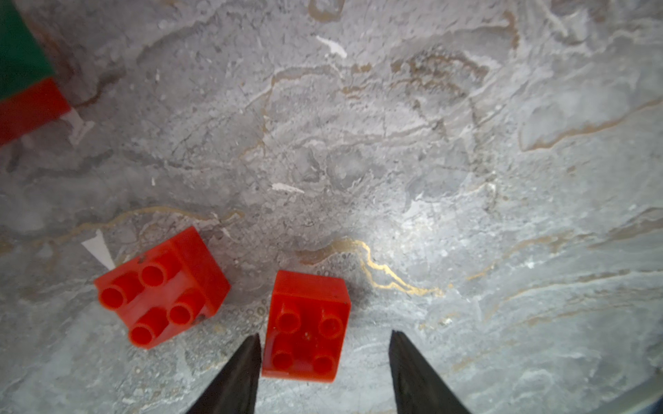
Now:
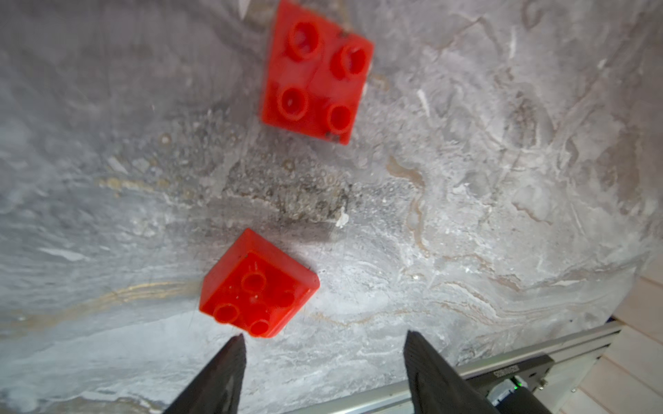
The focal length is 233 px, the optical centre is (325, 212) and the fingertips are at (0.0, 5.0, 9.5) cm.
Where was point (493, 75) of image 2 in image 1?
[340, 91]
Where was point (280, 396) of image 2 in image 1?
out of view
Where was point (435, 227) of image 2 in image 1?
[420, 262]
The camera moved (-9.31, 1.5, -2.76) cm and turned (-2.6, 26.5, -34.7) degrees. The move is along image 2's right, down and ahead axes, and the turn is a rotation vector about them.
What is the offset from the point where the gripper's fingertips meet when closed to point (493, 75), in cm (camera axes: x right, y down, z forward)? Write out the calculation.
Same point in image 1: (340, 91)
Lens distortion: small
Corrected for the turn = (340, 91) rotated by (2.6, -26.5, 34.7) degrees = (308, 76)
Disparity in x = 308 - 493 = -185 px
Pixels from centre = 308 - 325 = -17 px
Depth = (focal length · move right - pixels from centre · move ahead) / disparity = (233 · (-9.31) - (-17) · (-2.76)) / (-185) = (-2169.23 - 46.92) / (-185) = -2216.15 / (-185) = 12.0 cm
Right of the camera ≈ 8.7 cm
Down from the camera ≈ -6.7 cm
From the fingertips = (right, down, depth) - fingertips = (8.7, -6.7, 12.0) - (0.0, 5.0, 9.5) = (8.7, -11.7, 2.5) cm
Between the fingers? no
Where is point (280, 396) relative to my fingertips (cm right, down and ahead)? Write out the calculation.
Same point in image 1: out of view, so can't triangulate
Depth by eye ≈ 15.7 cm
Right of the camera ≈ -3.0 cm
Down from the camera ≈ 11.7 cm
From the fingertips = (right, down, depth) - fingertips = (-3.0, 11.7, 15.7) - (0.0, 5.0, 9.5) = (-3.0, 6.7, 6.2) cm
Between the fingers? no
